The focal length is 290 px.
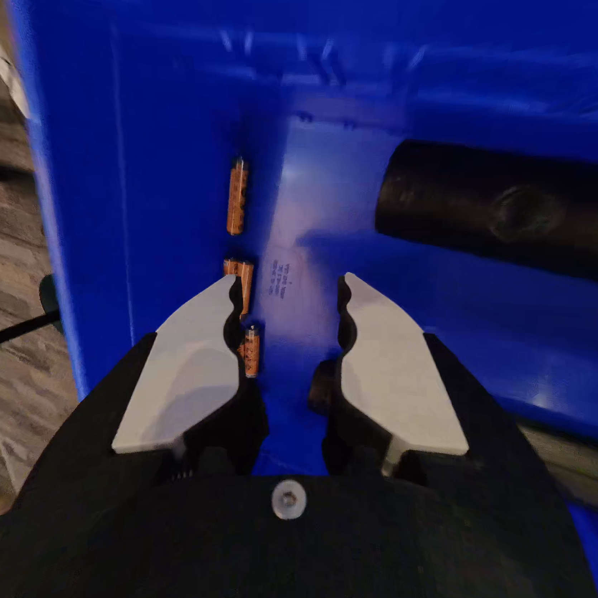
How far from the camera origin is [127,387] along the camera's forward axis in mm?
72

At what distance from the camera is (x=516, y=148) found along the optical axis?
123 millimetres

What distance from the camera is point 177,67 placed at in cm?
11.5

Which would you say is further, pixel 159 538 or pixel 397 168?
pixel 397 168

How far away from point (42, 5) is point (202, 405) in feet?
0.364

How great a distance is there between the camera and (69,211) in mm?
98

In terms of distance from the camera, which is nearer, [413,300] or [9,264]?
[413,300]

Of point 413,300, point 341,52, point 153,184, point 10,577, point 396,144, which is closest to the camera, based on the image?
point 10,577

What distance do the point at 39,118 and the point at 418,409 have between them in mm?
131

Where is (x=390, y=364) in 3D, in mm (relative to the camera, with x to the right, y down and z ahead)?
(25, 18, 81)

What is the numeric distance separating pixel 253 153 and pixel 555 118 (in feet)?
0.433

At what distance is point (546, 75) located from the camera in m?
0.072

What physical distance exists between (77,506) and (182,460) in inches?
0.74

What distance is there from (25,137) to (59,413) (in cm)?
167.1

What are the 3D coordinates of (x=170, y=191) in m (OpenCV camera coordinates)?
(-0.061, -0.050, 0.134)

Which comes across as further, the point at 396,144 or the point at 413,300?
the point at 413,300

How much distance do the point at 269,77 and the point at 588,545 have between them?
0.280 m

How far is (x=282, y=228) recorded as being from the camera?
0.177m

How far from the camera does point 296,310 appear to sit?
0.194m

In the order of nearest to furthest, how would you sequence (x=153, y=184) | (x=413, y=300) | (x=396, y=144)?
(x=153, y=184) < (x=396, y=144) < (x=413, y=300)

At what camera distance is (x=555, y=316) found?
0.152 m

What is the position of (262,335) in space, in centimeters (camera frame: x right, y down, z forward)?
(-2.8, 2.7, 21.0)

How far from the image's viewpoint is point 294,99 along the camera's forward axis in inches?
5.01
